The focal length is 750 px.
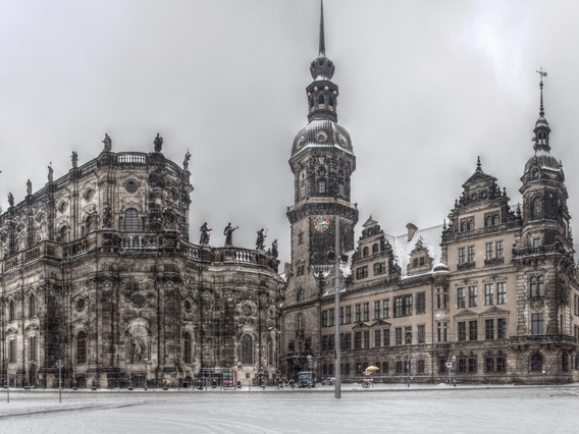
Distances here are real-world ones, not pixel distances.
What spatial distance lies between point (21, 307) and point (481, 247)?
3959cm

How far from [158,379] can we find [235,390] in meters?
6.50

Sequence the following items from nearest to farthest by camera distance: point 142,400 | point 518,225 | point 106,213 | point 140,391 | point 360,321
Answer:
1. point 142,400
2. point 140,391
3. point 106,213
4. point 518,225
5. point 360,321

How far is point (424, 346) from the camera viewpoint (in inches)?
2790

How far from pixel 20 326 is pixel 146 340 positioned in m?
13.2

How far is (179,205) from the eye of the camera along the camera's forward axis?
62684 mm

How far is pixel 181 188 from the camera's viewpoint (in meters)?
63.2

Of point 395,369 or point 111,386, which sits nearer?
point 111,386

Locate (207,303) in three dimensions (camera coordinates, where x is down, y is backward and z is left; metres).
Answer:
(6.55, -57.18, 6.24)

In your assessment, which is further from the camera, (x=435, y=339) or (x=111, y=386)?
(x=435, y=339)

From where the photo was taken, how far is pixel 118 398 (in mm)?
35228

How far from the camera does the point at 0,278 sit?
63.4 m

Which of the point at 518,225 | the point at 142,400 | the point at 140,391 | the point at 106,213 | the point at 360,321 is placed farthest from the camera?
the point at 360,321

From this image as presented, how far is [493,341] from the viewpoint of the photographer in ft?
215

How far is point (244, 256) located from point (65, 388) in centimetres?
1635

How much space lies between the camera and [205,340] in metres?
56.4

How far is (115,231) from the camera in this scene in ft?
178

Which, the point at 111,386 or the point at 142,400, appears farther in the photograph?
the point at 111,386

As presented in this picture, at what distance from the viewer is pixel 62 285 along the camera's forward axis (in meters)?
56.8

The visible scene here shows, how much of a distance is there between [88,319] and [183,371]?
782cm

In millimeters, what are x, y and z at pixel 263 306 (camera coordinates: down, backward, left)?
(6952, -58548, 2024)

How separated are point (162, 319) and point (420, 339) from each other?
28.9 m

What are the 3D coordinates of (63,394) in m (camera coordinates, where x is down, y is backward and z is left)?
(10.12, -42.84, 12.84)
